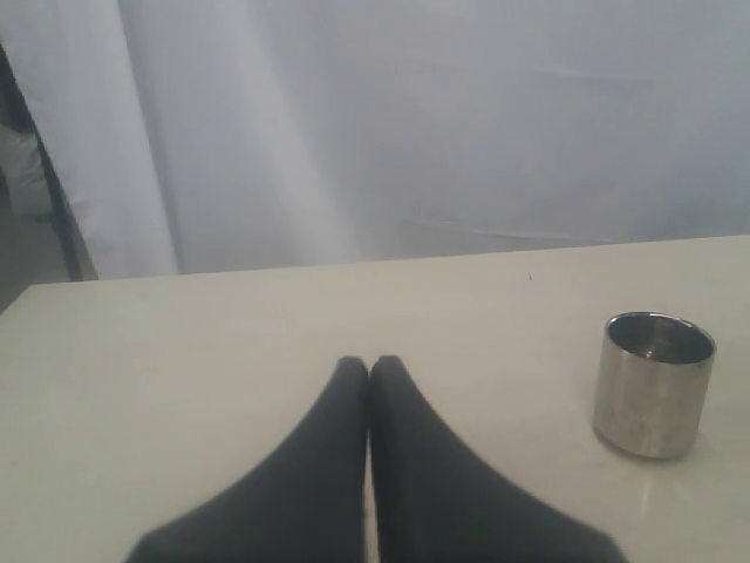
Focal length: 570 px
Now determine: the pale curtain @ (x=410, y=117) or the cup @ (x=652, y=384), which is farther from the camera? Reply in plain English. Between the pale curtain @ (x=410, y=117) and the cup @ (x=652, y=384), the greater distance from the camera belongs to the pale curtain.
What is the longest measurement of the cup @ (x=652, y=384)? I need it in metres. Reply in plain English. Lengthwise, the cup @ (x=652, y=384) comes in at around 0.11 m.
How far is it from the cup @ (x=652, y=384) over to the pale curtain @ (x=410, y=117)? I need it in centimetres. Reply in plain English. The distance separating the cup @ (x=652, y=384) and the pale curtain @ (x=410, y=117) is roughly 55 cm.
